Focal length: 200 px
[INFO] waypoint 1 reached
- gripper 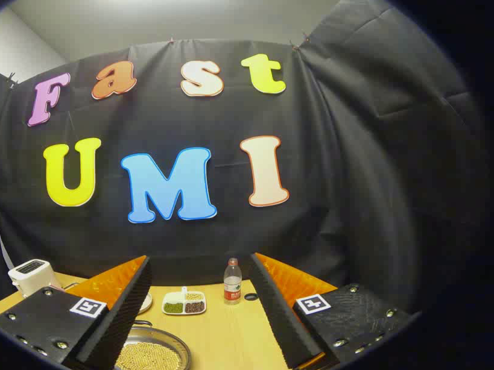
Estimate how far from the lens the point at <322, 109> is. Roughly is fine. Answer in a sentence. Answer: The camera sees the point at <322, 109> at a depth of 79 cm.
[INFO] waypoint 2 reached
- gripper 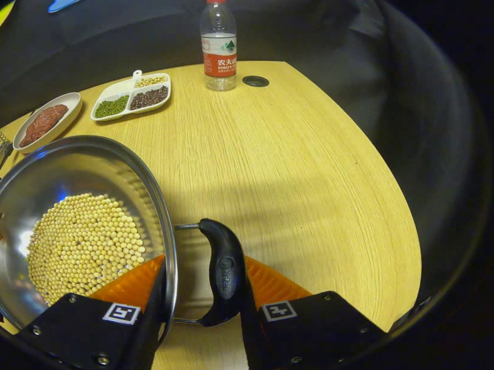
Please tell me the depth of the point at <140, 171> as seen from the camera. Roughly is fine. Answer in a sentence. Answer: From the viewpoint of this photo, the point at <140, 171> is 13 cm away.
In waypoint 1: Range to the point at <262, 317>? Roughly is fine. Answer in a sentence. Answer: The point at <262, 317> sits 48 cm from the camera.
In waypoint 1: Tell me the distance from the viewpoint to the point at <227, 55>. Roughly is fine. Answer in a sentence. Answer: The point at <227, 55> has a depth from the camera of 68 cm.
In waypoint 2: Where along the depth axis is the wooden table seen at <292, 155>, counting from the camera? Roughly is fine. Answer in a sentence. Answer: The wooden table seen at <292, 155> lies at roughly 23 cm from the camera.
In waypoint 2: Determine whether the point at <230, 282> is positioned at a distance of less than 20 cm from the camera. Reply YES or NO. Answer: YES.
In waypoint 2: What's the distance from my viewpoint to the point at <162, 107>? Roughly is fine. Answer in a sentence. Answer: From where the picture was taken, the point at <162, 107> is about 28 cm away.
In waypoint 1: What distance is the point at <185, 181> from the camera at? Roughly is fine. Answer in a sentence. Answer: Looking through the camera, the point at <185, 181> is about 66 cm away.
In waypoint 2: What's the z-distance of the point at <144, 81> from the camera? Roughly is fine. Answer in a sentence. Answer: In camera coordinates, the point at <144, 81> has a depth of 32 cm.
